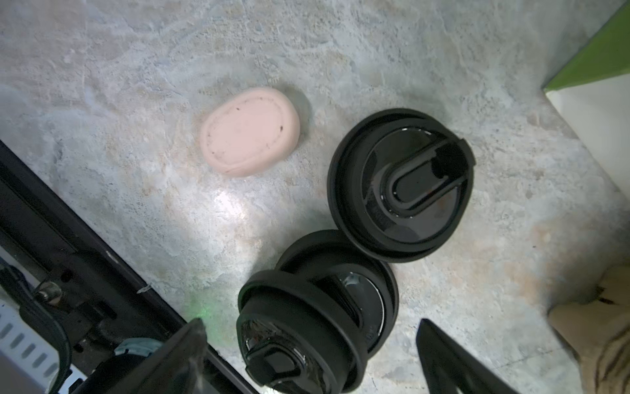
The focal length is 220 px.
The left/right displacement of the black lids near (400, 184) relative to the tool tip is 5 cm right.
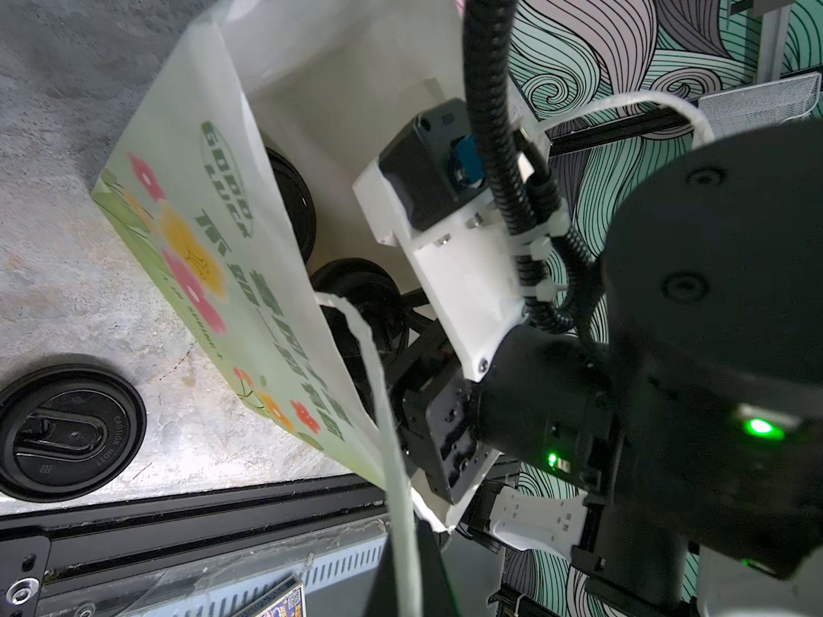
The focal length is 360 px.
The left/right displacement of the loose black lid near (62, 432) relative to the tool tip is 23 cm left.
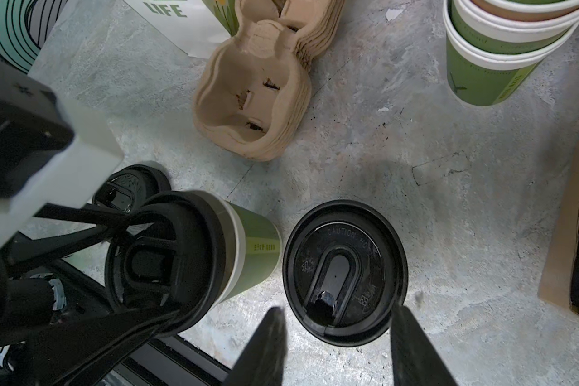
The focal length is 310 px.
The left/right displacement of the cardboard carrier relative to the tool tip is 7 cm left.
